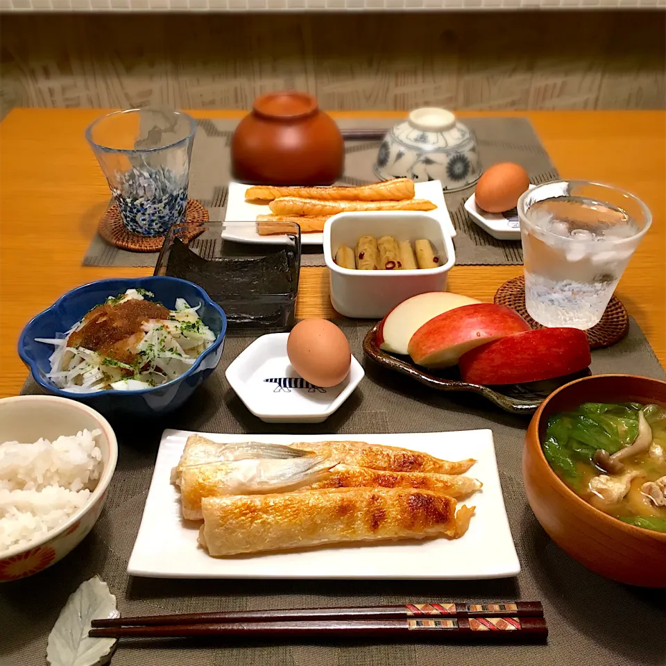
need width of the clear drinking glass located at [577, 248]
Around 10.2 cm
will need to grip the wooden chopstick located at [352, 629], how wide is it
Around 0.7 cm
The blue flower-shaped bowl located at [123, 399] length?
Around 12.7 cm
Does the white rectangular plate located at [346, 560] or the gray placemat located at [357, 173] sit farther from the camera?
The gray placemat
